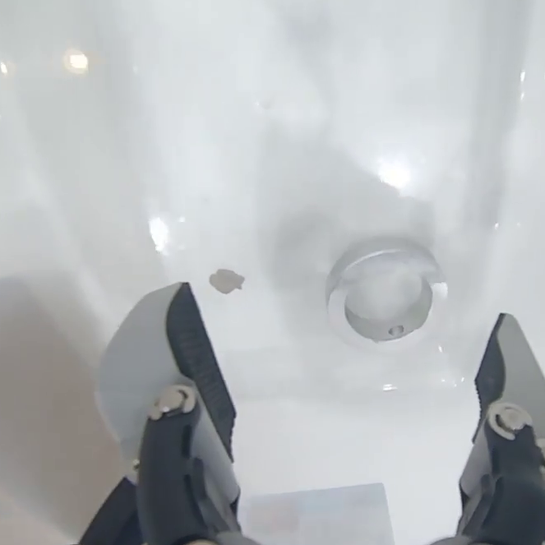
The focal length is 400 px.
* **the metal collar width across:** 5.2 cm
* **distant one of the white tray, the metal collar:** the metal collar
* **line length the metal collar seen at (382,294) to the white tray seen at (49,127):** 14.2 cm
